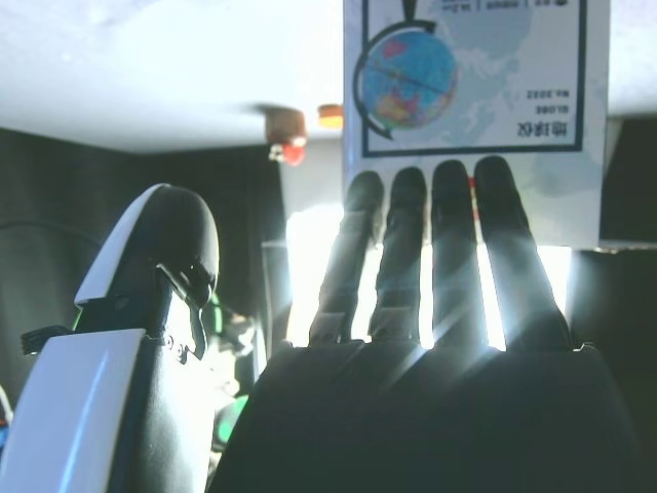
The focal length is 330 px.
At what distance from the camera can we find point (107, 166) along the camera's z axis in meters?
0.788

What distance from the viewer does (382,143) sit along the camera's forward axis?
196mm

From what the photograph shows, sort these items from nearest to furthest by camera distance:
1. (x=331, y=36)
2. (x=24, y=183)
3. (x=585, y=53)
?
(x=585, y=53), (x=331, y=36), (x=24, y=183)

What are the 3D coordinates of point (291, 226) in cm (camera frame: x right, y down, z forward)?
(-14.2, -5.7, 79.2)

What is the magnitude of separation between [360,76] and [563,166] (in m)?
0.129

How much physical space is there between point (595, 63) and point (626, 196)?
598 millimetres

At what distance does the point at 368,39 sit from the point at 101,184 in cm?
85.2

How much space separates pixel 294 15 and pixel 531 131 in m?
0.199

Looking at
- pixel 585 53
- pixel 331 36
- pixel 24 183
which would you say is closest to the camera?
pixel 585 53

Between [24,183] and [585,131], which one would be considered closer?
[585,131]

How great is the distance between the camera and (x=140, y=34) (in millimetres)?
266

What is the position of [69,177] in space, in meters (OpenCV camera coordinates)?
(-0.630, -0.163, 0.702)

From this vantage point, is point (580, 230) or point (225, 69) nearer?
point (580, 230)

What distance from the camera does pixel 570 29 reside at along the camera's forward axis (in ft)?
0.568

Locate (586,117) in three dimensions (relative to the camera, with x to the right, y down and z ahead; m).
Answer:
(0.133, -0.074, 0.176)

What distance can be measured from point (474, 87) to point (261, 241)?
71.6cm

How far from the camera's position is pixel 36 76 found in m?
0.346

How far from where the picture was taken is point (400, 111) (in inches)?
7.56

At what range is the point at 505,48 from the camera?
17.9 centimetres

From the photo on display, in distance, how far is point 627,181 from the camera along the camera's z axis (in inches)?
23.79

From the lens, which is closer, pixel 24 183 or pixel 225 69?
pixel 225 69

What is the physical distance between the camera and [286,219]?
805mm

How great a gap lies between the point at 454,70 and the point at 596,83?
0.079 meters
